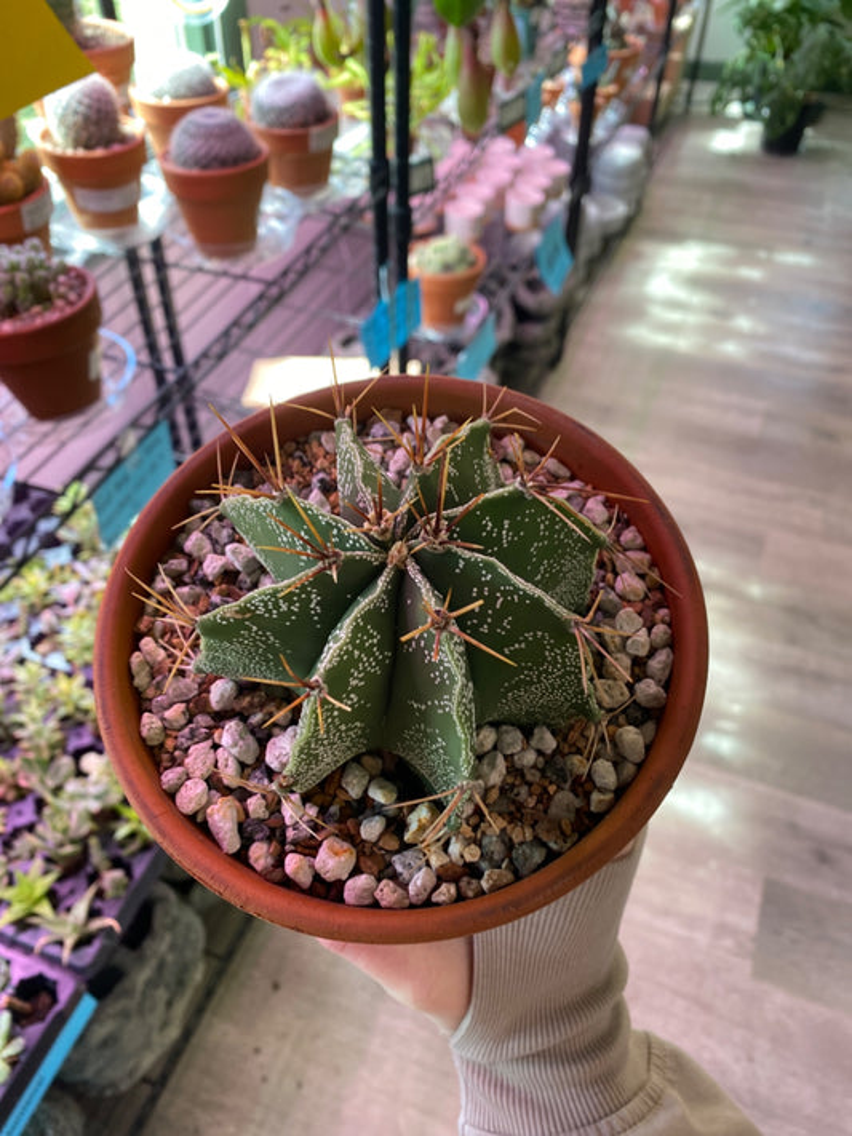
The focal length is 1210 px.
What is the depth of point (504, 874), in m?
0.31
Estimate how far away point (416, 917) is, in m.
0.31
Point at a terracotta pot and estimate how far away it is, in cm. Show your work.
Position in the image: (416, 917)
Edges: (104, 730), (704, 615)
Size in the image = √((704 − 104)² + (730 − 615)²) = 611 px
Real size ≈ 16.7 cm
Distance from the camera = focal length × real size ÷ size in the image = 1210 × 16.7 ÷ 611 = 33.1 cm
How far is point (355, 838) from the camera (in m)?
0.32
